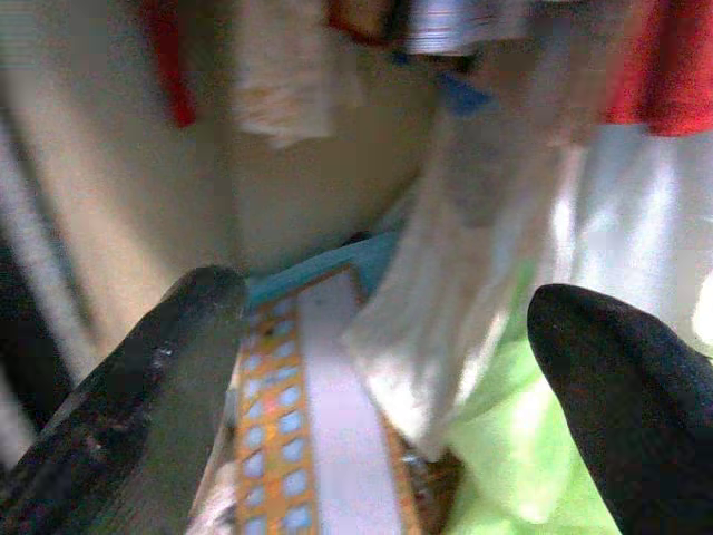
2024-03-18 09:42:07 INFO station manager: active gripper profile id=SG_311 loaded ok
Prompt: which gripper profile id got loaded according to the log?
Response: the gripper profile id that got loaded is SG_311.

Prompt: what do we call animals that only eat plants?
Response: herbivores

Prompt: distance from camera to the point at x=479, y=270?
Response: The depth is 43cm.

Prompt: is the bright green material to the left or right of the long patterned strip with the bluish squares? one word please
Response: right

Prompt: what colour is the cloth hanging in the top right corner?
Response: the cloth in the top right corner is red.

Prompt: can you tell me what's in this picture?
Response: it's a blurry close-up of hanging cloths and fabric in a pale corner, with an orange-edged patterned item below and two dark gripper fingers at the sides.

